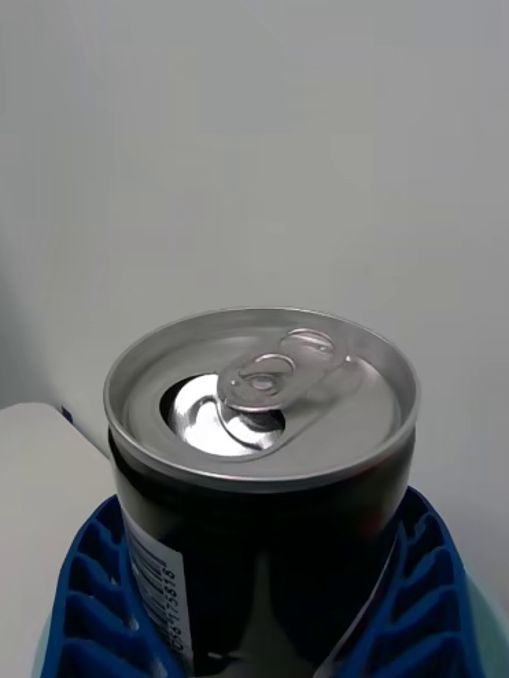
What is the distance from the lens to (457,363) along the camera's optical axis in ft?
0.865

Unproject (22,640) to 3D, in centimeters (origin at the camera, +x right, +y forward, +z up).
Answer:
(-17.6, 41.6, -22.9)

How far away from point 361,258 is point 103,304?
31.4cm

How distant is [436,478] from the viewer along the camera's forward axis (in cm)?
29.2

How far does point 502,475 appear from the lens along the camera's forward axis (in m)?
0.263

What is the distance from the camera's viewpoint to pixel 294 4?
26.7 cm

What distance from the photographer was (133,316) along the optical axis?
0.488 m

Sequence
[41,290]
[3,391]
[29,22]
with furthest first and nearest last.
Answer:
[3,391] > [41,290] > [29,22]

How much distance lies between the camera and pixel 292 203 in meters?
0.310

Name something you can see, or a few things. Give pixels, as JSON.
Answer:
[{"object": "can", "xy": [259, 463]}]

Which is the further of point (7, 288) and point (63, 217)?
point (7, 288)

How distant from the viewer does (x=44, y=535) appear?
19.93 inches

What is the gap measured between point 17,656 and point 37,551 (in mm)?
97

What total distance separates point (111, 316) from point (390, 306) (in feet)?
1.031

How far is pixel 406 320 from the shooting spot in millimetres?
277

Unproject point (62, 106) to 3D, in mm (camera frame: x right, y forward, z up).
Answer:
(-172, 473, 209)

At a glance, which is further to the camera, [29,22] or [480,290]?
[29,22]

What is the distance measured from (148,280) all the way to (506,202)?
0.979 feet
